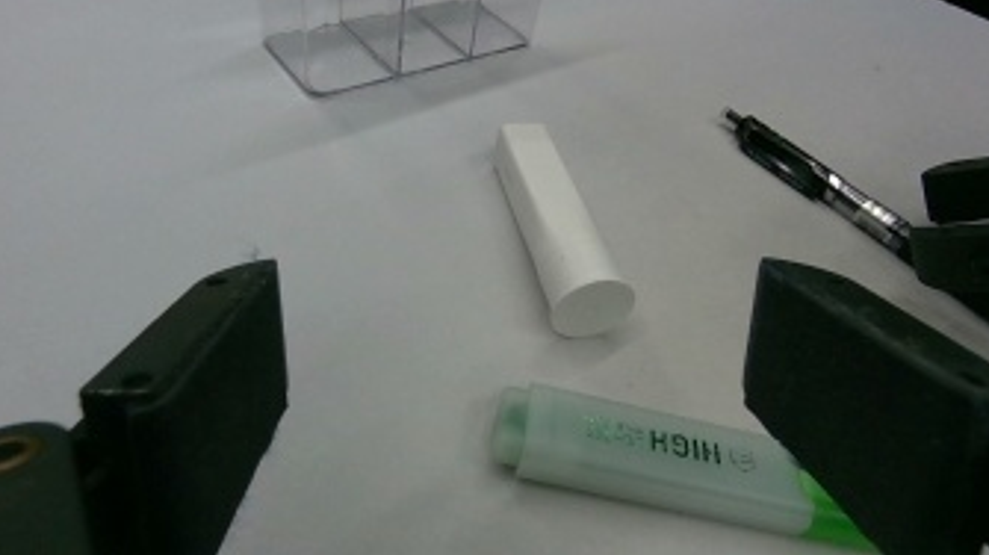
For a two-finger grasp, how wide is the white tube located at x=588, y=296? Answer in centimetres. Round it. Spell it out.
two centimetres
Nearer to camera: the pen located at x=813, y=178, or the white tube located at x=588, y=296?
the white tube
